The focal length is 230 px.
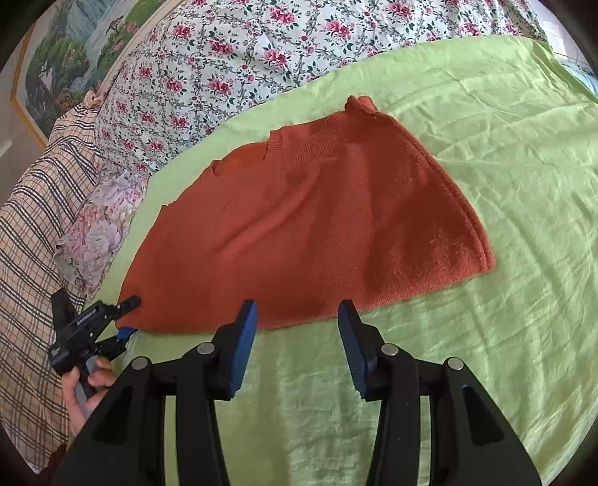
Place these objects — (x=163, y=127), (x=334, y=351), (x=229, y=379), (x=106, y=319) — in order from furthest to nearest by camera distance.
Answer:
(x=163, y=127) > (x=106, y=319) > (x=334, y=351) > (x=229, y=379)

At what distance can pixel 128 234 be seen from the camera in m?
0.568

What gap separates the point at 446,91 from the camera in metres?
0.214

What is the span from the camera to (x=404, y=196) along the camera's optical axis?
15.6cm

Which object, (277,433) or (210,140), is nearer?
(277,433)

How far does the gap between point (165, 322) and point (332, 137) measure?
0.324 metres

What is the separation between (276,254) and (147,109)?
0.581 meters

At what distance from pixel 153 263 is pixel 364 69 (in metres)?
0.507

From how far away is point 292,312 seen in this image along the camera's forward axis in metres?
0.169

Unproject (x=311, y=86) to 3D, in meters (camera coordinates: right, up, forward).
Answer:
(0.030, 0.320, 0.380)

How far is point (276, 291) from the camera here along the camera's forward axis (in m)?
0.191

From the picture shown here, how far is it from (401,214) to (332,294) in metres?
0.075

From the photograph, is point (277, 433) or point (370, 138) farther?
point (370, 138)

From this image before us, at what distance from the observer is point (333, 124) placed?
29.4 cm

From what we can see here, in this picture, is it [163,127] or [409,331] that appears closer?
[409,331]

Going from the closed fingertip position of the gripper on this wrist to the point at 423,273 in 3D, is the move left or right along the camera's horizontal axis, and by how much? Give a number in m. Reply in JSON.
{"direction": "right", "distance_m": 0.074}

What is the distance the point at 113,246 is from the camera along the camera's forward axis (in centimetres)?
57.5

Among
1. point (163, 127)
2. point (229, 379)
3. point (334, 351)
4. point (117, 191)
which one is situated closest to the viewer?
point (229, 379)

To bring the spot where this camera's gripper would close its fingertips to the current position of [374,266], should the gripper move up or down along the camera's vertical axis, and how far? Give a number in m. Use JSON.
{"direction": "up", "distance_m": 0.022}

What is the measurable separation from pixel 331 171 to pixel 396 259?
0.484 ft

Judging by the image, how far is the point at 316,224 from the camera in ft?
0.698

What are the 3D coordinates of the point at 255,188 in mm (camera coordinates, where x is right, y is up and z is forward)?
(-59, 81, 317)

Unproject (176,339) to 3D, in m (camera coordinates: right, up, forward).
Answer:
(-0.141, -0.110, 0.226)

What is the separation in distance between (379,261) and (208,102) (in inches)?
21.23

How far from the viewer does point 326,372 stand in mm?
128

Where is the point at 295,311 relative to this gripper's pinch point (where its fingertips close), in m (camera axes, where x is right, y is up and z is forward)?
(-0.001, -0.013, 0.038)

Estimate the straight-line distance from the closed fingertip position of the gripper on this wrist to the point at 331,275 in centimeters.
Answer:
4.5
